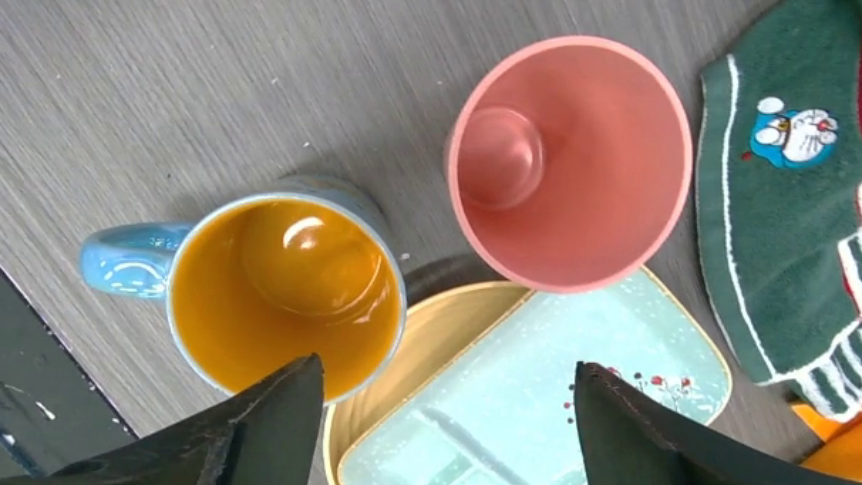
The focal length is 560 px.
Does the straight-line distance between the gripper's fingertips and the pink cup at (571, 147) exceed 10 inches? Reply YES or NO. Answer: NO.
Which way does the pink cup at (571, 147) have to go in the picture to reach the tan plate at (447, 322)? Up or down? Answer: Down.
